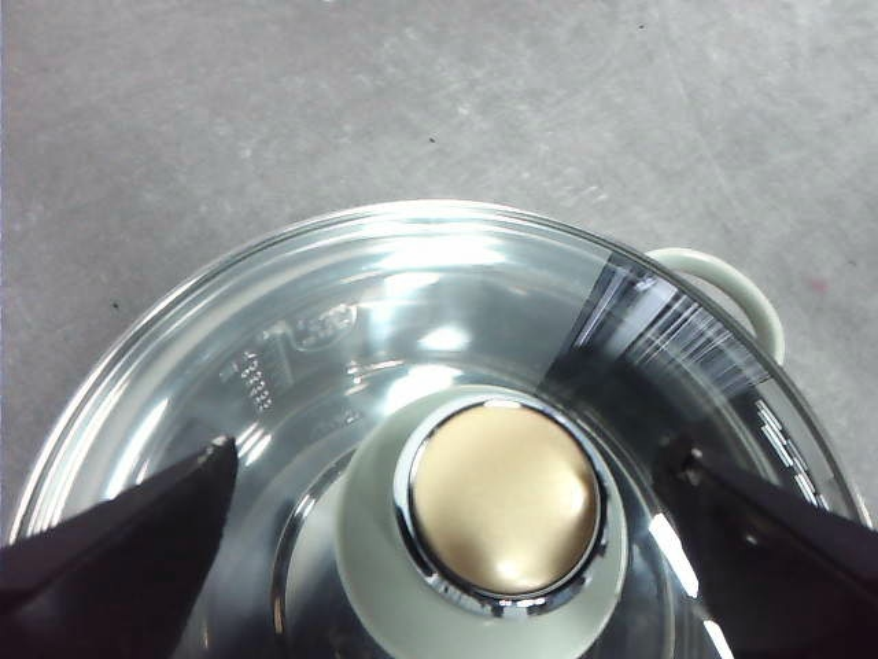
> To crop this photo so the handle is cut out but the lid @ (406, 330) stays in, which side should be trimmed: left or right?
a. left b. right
b.
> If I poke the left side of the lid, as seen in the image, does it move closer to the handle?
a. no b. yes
b.
